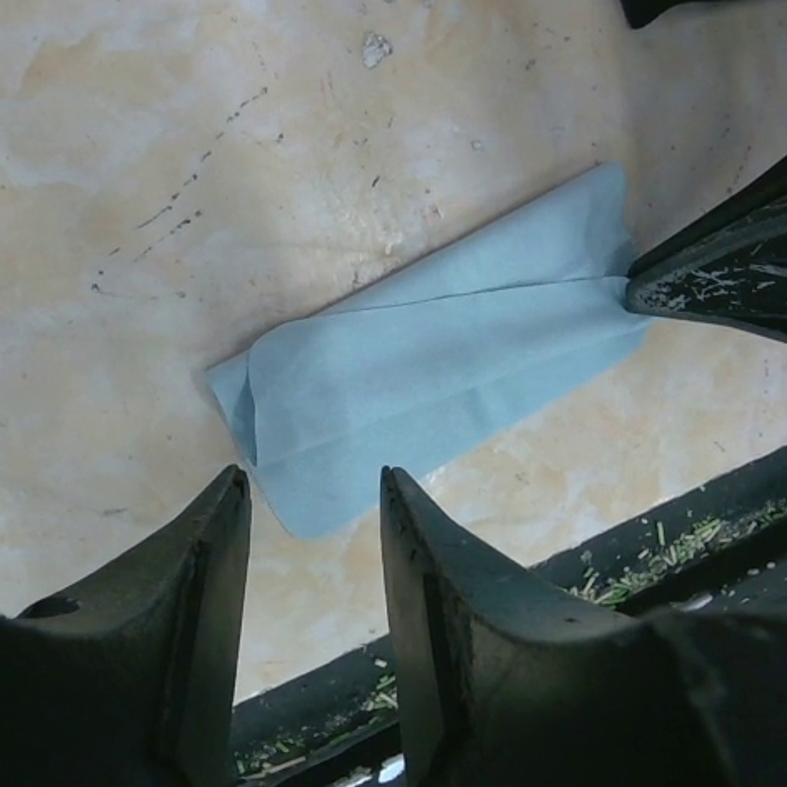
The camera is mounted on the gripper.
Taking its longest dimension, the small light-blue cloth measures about 0.14 m.
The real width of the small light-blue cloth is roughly 0.06 m.
